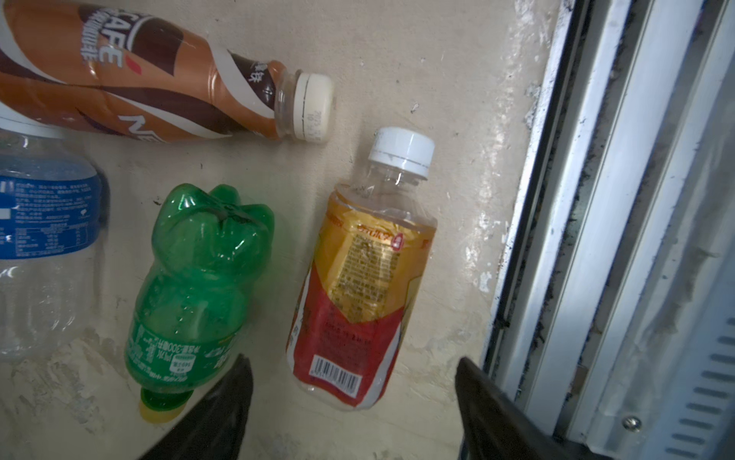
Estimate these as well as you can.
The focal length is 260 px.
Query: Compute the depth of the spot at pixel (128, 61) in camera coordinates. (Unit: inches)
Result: 4.4
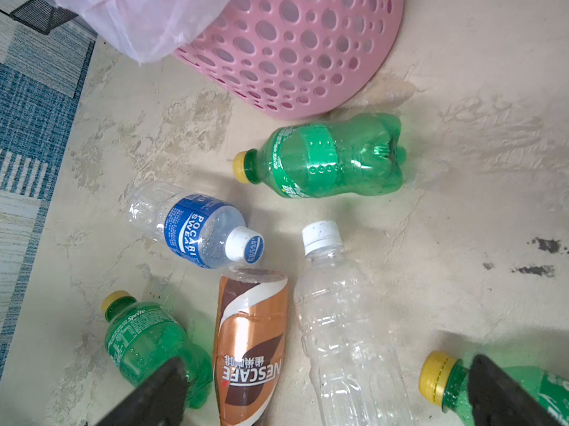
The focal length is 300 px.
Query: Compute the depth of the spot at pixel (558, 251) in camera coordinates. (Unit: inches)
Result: 6.9
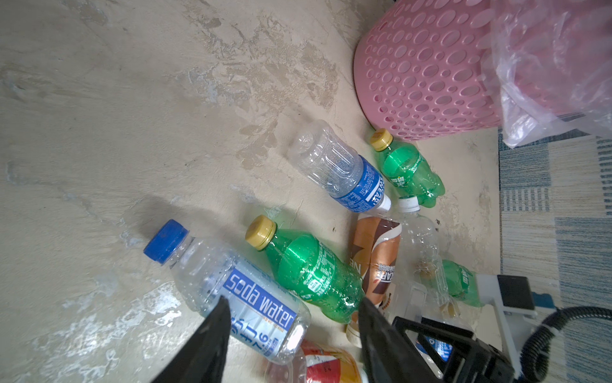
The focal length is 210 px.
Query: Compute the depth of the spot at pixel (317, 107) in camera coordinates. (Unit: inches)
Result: 12.3
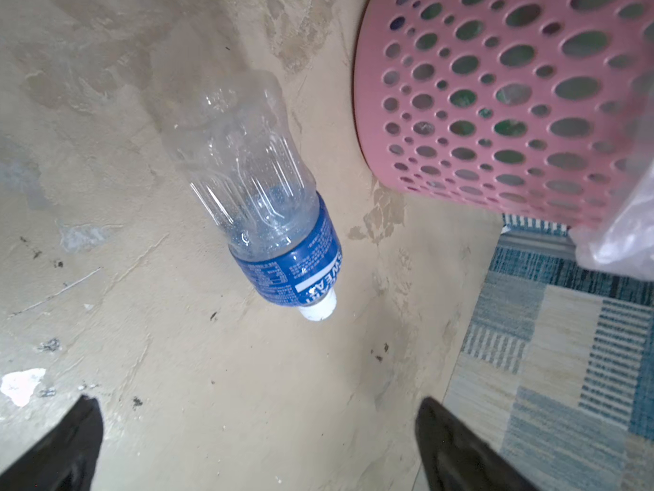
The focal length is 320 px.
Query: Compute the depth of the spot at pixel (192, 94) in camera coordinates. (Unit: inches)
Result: 6.5
